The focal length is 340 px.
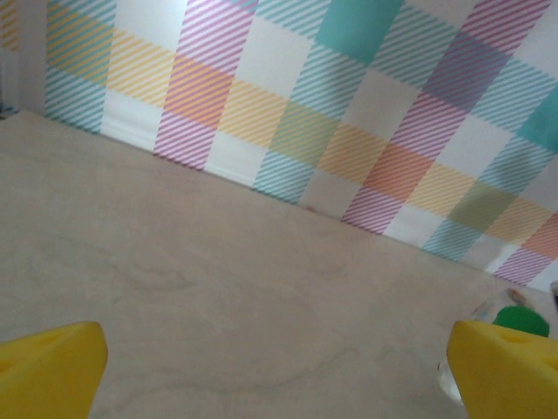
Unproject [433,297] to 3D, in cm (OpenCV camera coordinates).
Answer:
(26.0, 14.1, 55.4)

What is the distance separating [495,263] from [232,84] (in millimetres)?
612

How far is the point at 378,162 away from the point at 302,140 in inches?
5.25

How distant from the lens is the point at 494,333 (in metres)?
0.079

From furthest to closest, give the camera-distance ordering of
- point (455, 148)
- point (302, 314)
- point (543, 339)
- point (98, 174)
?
point (455, 148), point (98, 174), point (302, 314), point (543, 339)

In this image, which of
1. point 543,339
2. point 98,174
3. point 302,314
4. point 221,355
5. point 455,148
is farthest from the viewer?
point 455,148

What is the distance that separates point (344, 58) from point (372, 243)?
12.32 inches

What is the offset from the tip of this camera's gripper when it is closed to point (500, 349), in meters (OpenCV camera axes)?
(0.048, -0.005, -0.020)

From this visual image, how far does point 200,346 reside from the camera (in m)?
0.333

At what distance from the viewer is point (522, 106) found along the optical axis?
513 mm

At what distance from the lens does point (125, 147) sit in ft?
1.797

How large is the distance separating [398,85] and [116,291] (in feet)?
1.512

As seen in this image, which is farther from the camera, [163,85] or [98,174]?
[163,85]

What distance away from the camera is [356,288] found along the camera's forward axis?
494 millimetres

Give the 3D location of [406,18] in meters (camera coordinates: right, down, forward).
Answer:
(0.178, -0.257, 0.455)

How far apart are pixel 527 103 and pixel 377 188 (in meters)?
0.251

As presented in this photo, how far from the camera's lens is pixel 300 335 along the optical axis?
15.35 inches

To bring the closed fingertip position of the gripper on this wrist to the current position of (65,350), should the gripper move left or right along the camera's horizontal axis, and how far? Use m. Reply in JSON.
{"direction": "left", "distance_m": 0.048}

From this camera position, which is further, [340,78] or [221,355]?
[340,78]

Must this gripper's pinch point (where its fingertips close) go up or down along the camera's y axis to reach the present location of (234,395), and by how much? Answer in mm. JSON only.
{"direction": "down", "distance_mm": 133}

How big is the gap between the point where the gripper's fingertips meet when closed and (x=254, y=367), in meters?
0.273

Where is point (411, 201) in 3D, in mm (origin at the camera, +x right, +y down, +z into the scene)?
(244, -17, 609)

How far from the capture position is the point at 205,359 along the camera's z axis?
1.067 ft

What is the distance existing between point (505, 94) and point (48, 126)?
0.688 metres

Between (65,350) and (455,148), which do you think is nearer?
(65,350)

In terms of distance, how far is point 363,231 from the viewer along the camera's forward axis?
63.0 centimetres

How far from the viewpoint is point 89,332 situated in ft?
0.282
